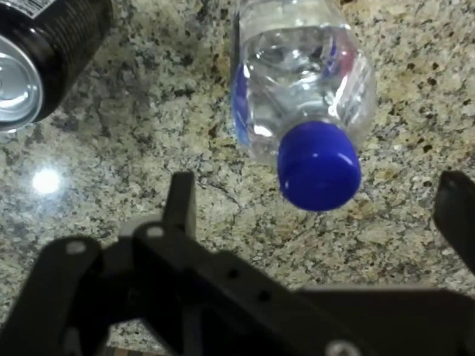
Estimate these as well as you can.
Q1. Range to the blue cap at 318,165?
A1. The camera is 0.157 m from the blue cap at 318,165.

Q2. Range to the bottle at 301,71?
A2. The camera is 0.187 m from the bottle at 301,71.

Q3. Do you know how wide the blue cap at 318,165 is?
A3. 0.029 m wide.

